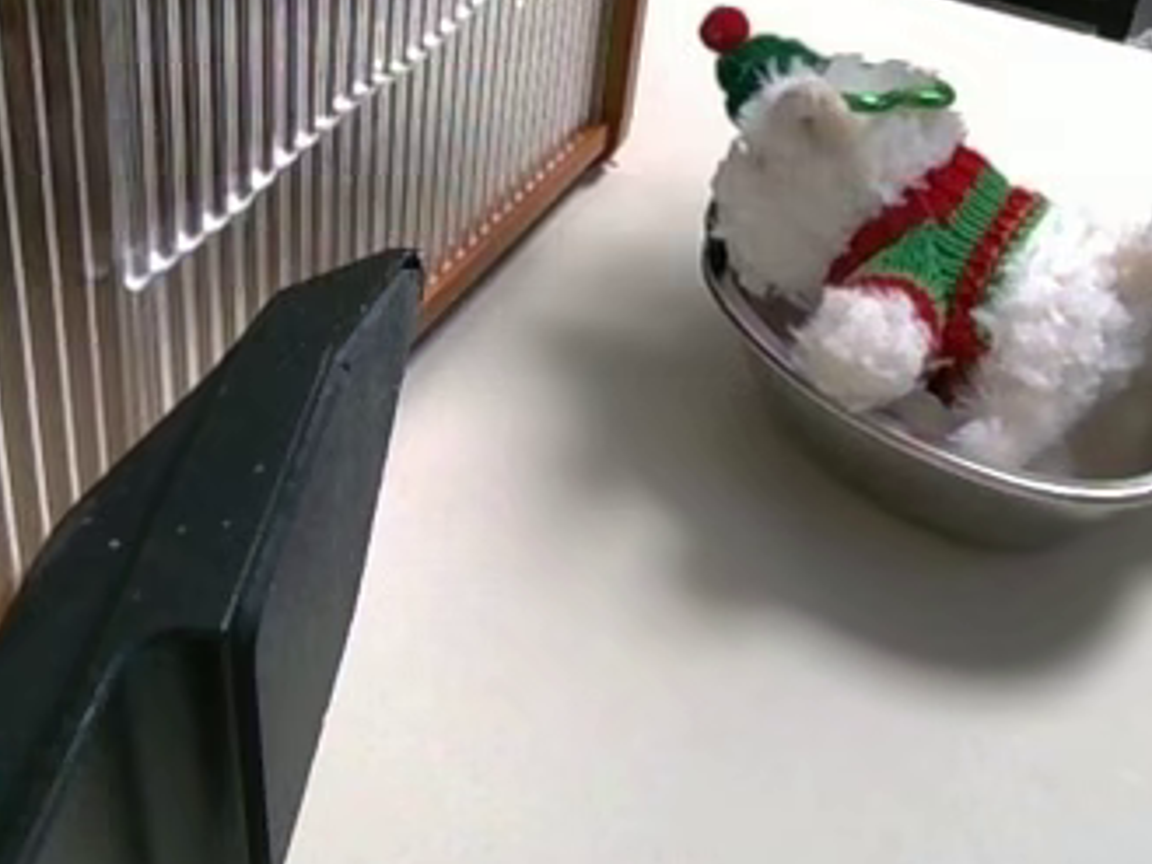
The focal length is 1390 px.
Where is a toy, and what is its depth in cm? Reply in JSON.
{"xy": [929, 274], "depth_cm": 37.1}
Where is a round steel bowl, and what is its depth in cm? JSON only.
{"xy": [971, 501], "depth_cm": 34.5}
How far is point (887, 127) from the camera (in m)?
0.376
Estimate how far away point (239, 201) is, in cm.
27.0
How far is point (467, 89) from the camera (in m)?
0.373
